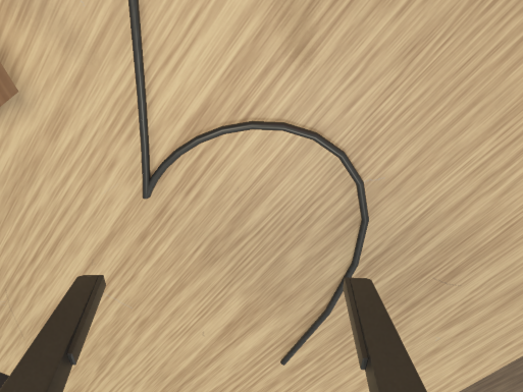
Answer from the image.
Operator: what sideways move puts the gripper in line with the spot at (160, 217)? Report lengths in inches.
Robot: 1.6 in left
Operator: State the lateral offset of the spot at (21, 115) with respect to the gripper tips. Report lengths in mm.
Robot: 101 mm left
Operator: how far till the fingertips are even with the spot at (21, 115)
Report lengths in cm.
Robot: About 9.1 cm
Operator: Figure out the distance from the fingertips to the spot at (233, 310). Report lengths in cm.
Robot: About 14.8 cm
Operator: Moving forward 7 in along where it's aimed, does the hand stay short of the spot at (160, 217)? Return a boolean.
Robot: False
